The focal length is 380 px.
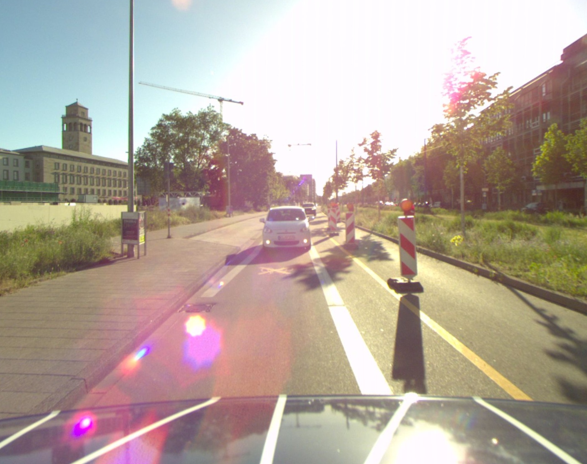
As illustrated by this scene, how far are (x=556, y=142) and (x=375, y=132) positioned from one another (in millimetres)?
30814

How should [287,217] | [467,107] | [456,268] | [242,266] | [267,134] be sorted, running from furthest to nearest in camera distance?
1. [267,134]
2. [287,217]
3. [467,107]
4. [242,266]
5. [456,268]

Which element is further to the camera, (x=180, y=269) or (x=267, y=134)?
(x=267, y=134)

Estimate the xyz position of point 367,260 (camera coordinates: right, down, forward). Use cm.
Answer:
(199, 76, 1060)

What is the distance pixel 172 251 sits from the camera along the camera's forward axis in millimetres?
12424

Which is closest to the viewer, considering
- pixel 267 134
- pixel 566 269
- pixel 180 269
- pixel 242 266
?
pixel 566 269

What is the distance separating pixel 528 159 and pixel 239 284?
67235mm

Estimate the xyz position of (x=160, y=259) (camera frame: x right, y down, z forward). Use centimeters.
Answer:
(-389, 75, 1092)

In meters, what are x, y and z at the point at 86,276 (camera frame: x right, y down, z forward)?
(-4.67, 0.98, 8.45)

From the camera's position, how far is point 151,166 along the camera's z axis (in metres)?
74.2

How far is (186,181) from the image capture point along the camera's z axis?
75574 millimetres

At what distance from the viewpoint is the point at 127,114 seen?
998cm

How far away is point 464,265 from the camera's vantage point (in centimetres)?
880

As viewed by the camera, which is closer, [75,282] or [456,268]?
[75,282]

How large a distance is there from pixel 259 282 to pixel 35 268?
4972 mm

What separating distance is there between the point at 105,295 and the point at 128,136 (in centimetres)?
514

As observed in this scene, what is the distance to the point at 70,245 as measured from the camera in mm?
10233

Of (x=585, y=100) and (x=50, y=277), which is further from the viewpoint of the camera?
(x=585, y=100)

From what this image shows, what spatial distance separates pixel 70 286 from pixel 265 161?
2332 inches

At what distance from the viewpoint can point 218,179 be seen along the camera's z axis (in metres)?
74.5

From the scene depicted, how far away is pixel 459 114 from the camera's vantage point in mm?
11501

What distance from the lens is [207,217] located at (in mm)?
32948

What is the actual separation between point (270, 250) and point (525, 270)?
7.04m
